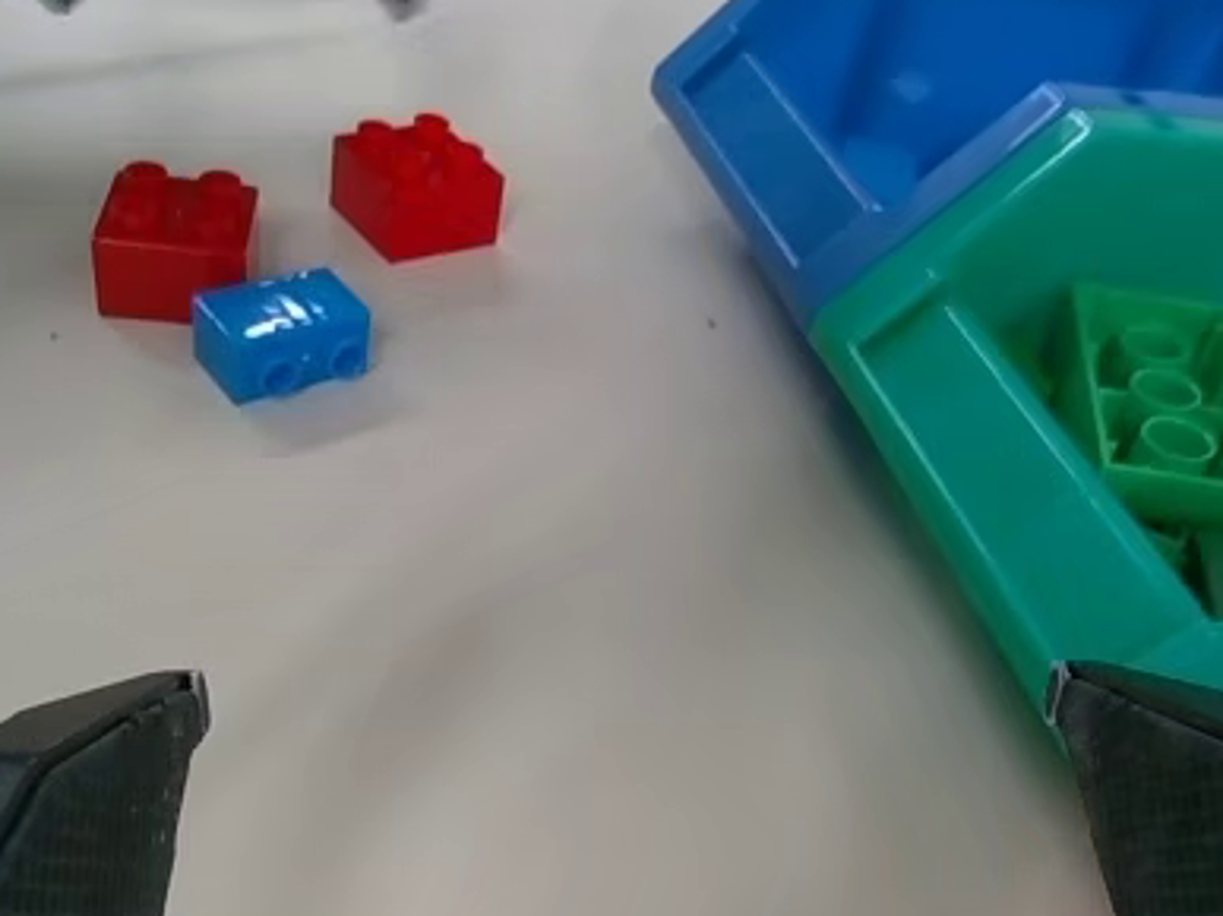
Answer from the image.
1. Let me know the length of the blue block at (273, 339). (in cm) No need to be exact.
roughly 4 cm
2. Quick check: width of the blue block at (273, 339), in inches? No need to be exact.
roughly 1 in
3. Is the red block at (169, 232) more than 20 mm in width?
yep
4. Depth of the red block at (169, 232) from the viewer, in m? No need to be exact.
roughly 0.27 m
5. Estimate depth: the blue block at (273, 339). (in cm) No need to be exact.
roughly 26 cm
